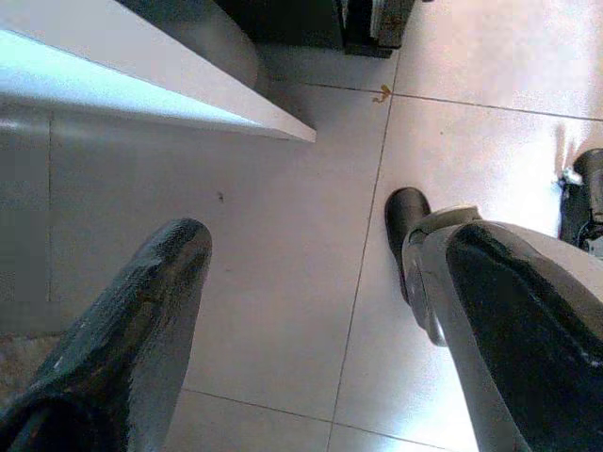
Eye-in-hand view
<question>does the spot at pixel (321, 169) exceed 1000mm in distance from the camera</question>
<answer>No</answer>
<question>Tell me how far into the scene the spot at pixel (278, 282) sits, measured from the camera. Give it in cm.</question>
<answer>65.6cm</answer>
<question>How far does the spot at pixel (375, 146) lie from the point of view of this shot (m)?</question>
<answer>0.606m</answer>
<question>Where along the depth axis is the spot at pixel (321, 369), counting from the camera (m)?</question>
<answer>0.666m</answer>
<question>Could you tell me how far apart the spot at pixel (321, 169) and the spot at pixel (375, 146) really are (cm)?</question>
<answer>9.2cm</answer>
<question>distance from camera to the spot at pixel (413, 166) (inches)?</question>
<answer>23.6in</answer>
